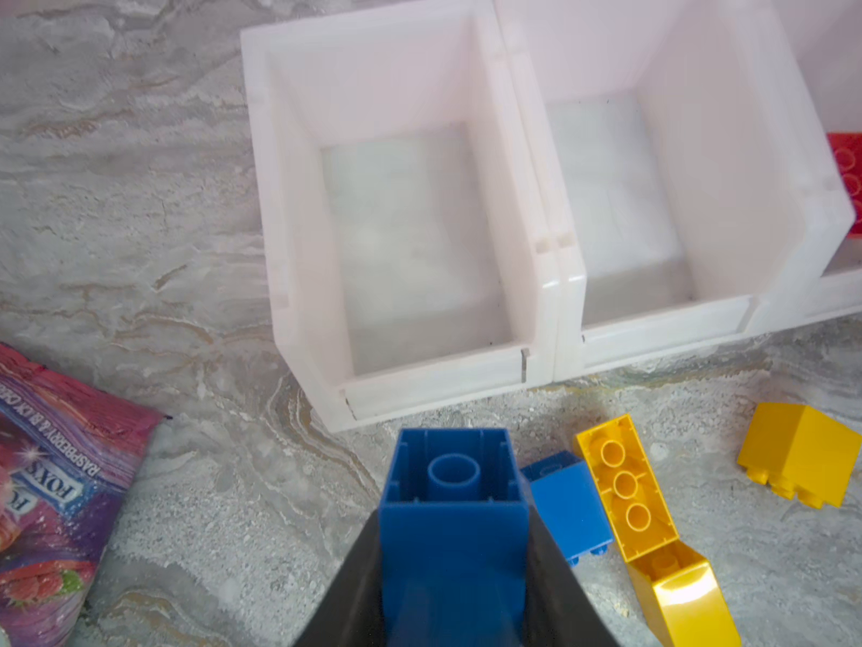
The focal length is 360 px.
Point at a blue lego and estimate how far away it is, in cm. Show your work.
Location: (454, 504)
Endpoints: (380, 537), (528, 537)
Span in pixels = 528 - 380 = 148 px
Physical span ~ 3.2 cm
Depth = focal length * physical span / span in pixels = 360 * 3.2 / 148 = 7.8 cm
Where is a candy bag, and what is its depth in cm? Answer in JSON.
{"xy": [45, 443], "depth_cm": 18.3}
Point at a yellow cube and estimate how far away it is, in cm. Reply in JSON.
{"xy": [799, 452], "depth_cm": 18.9}
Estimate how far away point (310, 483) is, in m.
0.212
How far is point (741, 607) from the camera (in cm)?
20.6
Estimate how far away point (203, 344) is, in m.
0.224
